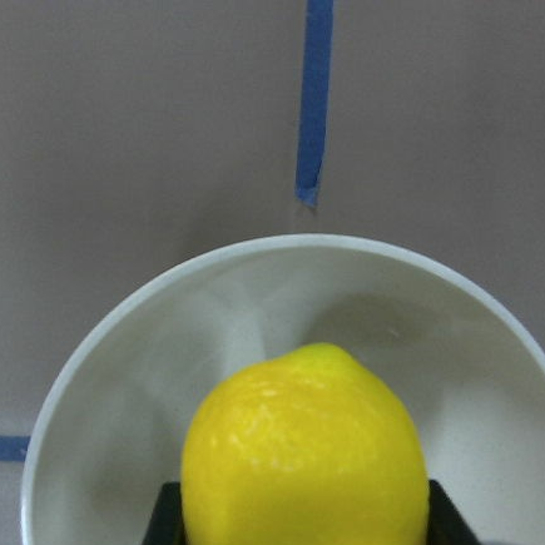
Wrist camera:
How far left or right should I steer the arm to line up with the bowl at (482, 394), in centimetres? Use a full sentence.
The off-center distance of the bowl at (482, 394) from the gripper centerline is 6.0 centimetres to the right.
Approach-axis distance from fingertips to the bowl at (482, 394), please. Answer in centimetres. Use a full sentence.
Along where the gripper points, the separation between its tips and the bowl at (482, 394) is 2.6 centimetres.
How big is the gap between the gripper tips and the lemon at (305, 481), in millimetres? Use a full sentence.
The lemon at (305, 481) is located 25 millimetres from the end effector's fingertips.
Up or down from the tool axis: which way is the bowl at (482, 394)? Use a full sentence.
To aim directly at the bowl at (482, 394), the end effector must shift, in its own frame, up.
